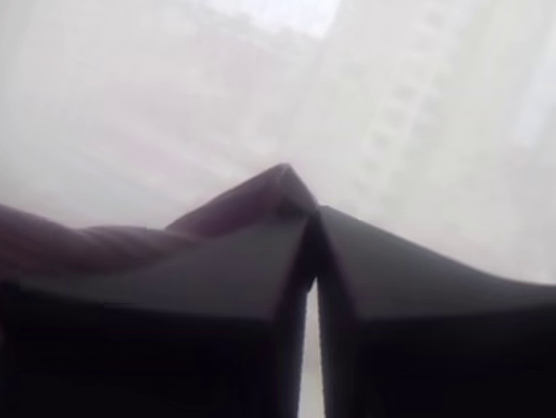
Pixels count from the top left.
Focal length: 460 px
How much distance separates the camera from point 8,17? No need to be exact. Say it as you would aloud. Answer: sixty-three centimetres
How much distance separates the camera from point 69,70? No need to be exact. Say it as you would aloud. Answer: sixty-four centimetres
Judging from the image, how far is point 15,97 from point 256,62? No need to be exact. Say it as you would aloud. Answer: forty-three centimetres
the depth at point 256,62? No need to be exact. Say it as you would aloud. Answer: sixty-one centimetres
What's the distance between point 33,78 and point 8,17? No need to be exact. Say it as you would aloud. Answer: twelve centimetres
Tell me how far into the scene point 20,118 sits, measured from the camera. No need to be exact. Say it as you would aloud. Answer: sixty-eight centimetres
